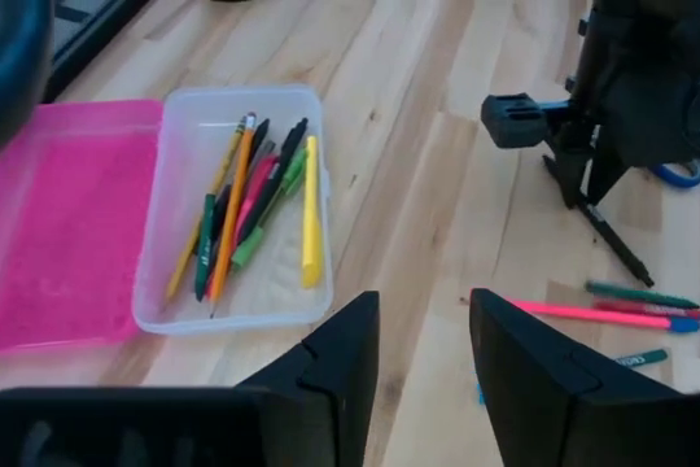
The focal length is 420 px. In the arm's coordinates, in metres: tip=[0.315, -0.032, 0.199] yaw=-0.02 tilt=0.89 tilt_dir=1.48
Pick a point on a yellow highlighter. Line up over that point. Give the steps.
Yellow highlighter: pixel (313, 238)
Spot straight below the gripper: (382, 420)
Gap right in the image ≈ -0.056 m
Gap up in the image ≈ 0.130 m
Image right, in the arm's axes = (cos(yaw), sin(yaw)) = (cos(-0.02), sin(-0.02)) = (1.000, -0.020)
Image up, in the arm's axes = (-sin(yaw), cos(yaw)) = (0.020, 1.000)
Move = gap right * image right + gap up * image up = -0.056 * (1.000, -0.020) + 0.130 * (0.020, 1.000) = (-0.053, 0.131) m
New position = tip + move = (0.315, -0.032) + (-0.053, 0.131) = (0.262, 0.099) m
Length of the move = sqrt((-0.053)^2 + 0.131^2) = 0.141 m
Lined up before moving (within 0.02 m)? 0.141 >= 0.02, so no
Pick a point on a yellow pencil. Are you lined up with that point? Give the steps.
Yellow pencil: pixel (240, 127)
Spot straight below the gripper: (382, 420)
Gap right in the image ≈ -0.131 m
Gap up in the image ≈ 0.240 m
Image right, in the arm's axes = (cos(yaw), sin(yaw)) = (cos(-0.02), sin(-0.02)) = (1.000, -0.020)
Image up, in the arm's axes = (-sin(yaw), cos(yaw)) = (0.020, 1.000)
Move = gap right * image right + gap up * image up = -0.131 * (1.000, -0.020) + 0.240 * (0.020, 1.000) = (-0.126, 0.243) m
New position = tip + move = (0.315, -0.032) + (-0.126, 0.243) = (0.189, 0.211) m
Length of the move = sqrt((-0.126)^2 + 0.243^2) = 0.274 m
Lined up (within 0.02 m)? 0.274 >= 0.02, so no
